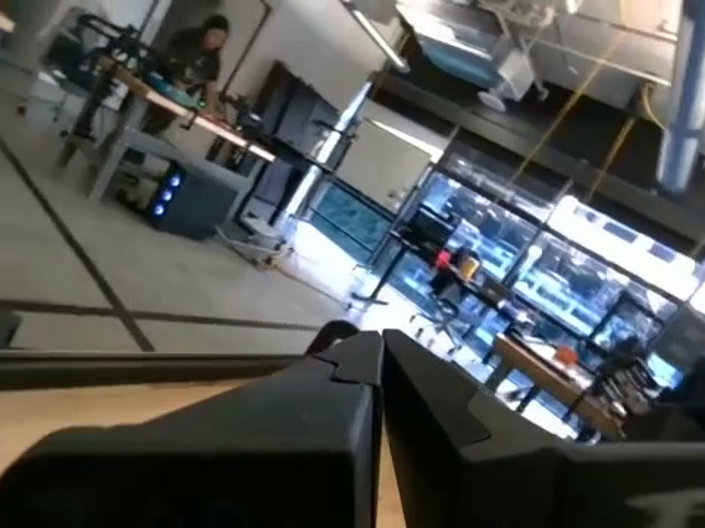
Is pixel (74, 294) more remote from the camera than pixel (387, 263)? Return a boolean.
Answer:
false
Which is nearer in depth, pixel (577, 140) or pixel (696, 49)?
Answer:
Pixel (696, 49), it seems.
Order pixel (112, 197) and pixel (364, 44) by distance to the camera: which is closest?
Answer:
Pixel (112, 197) is closer.
